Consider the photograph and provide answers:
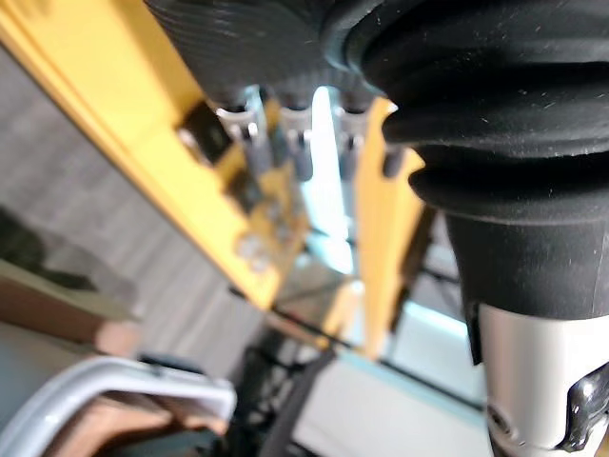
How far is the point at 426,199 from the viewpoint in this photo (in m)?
0.070

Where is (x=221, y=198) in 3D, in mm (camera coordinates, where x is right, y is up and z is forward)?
(-266, 114, 838)

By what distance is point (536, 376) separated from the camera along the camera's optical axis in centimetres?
7.8

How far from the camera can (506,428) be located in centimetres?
10.1

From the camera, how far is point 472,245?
0.068 metres

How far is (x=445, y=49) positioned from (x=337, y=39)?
2.4 centimetres

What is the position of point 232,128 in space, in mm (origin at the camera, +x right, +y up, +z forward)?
(-33, 45, 120)

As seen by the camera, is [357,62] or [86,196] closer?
[357,62]

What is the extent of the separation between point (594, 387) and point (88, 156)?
0.887 metres

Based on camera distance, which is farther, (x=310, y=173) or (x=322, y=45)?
(x=310, y=173)

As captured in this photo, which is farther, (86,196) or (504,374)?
(86,196)

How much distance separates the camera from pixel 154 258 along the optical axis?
37.06 inches

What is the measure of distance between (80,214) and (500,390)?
89.0 centimetres

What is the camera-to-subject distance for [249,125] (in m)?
0.116

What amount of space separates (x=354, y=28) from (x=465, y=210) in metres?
0.044

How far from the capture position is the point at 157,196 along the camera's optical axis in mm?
661

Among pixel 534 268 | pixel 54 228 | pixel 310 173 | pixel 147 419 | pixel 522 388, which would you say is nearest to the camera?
pixel 534 268

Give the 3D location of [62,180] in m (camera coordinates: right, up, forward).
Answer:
(-0.568, 0.130, 0.656)

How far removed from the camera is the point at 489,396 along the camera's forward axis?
0.102 m

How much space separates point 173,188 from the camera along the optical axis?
2.248ft

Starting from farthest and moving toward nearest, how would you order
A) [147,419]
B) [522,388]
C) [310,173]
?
[147,419] → [310,173] → [522,388]

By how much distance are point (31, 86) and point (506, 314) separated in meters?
0.817

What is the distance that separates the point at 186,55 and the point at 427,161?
0.076 meters
